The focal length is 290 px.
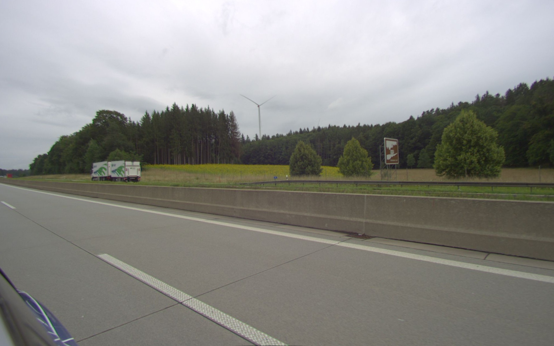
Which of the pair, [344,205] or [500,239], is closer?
[500,239]

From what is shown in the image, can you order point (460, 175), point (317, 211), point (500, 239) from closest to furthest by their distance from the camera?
point (500, 239) → point (317, 211) → point (460, 175)

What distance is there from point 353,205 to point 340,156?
34.3m

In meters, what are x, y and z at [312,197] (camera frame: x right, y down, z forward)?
(1.12, 0.71, 8.24)

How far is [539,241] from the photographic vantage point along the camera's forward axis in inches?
196

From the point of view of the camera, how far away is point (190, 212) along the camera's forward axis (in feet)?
38.6

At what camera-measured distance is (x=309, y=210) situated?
27.2ft

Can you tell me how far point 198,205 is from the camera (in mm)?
11939

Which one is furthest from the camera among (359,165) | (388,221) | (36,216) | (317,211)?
(359,165)

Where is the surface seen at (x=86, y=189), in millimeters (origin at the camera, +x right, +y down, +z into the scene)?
(-14578, 1301, 22591)

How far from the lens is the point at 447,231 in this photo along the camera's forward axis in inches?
232

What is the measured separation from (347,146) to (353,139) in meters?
1.15

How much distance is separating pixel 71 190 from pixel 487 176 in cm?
3901

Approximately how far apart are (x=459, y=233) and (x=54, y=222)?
11.7 m

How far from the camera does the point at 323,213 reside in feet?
26.2

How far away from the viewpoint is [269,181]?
39046mm

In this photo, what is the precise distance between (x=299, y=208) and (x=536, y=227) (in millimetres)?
5176

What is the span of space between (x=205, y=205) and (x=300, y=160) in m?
34.3

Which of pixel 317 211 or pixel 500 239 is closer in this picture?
pixel 500 239

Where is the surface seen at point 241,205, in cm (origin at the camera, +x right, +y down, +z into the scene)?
(-112, 117, 1027)

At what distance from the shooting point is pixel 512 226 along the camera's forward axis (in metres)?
5.27

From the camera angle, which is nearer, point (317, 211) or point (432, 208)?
point (432, 208)

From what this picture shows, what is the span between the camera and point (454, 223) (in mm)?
5857
